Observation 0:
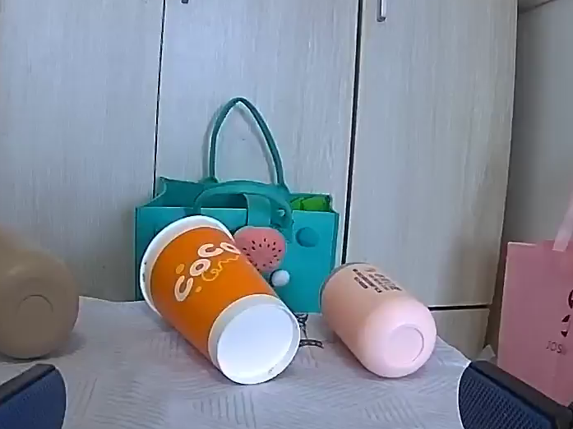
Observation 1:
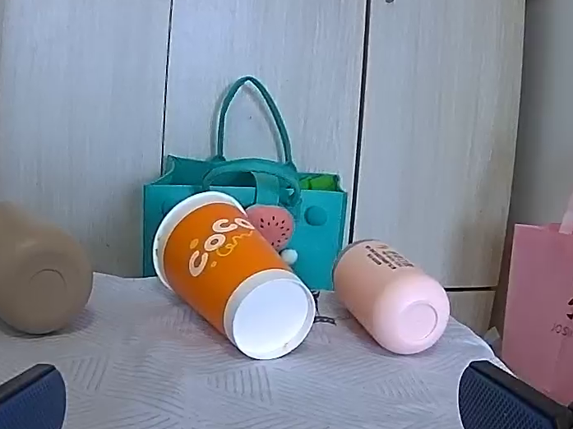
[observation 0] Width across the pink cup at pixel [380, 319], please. about 2.3 inches
